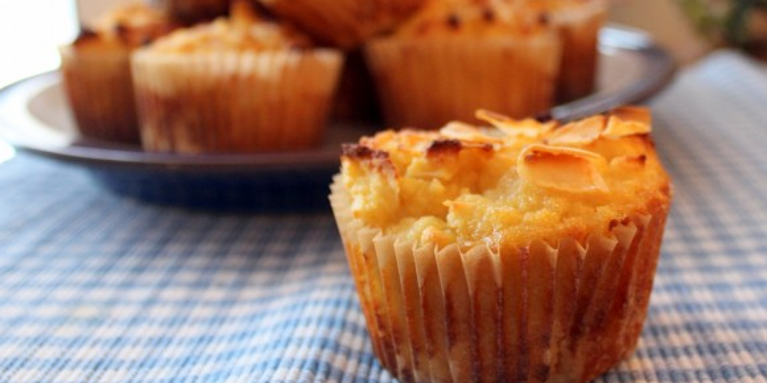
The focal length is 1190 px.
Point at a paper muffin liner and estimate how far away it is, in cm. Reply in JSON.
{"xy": [235, 101], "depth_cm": 36.3}
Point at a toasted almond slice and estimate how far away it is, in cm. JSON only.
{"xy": [563, 168], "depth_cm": 24.5}
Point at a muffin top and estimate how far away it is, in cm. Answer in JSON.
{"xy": [507, 178], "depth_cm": 24.9}
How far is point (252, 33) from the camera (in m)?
0.376
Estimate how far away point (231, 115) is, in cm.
36.5
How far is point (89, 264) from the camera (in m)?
0.319
